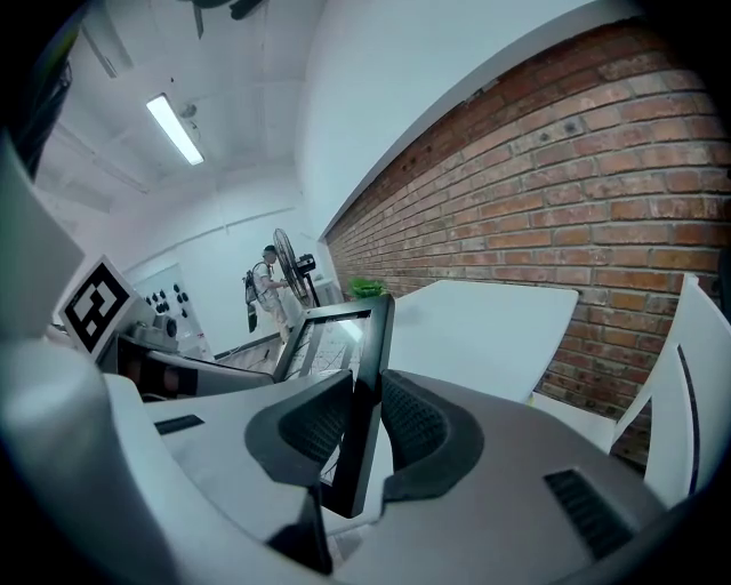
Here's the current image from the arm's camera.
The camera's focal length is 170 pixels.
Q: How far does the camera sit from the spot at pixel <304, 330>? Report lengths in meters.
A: 0.15 m
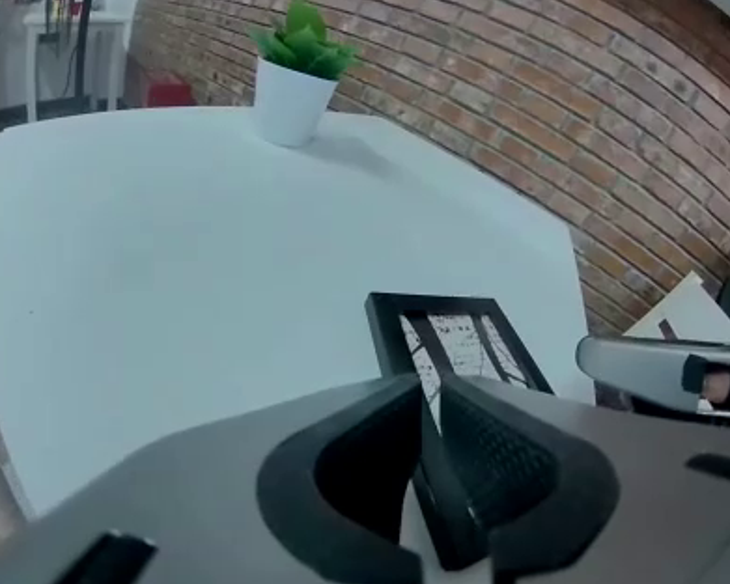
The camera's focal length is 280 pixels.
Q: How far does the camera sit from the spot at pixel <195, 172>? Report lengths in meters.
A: 0.25 m
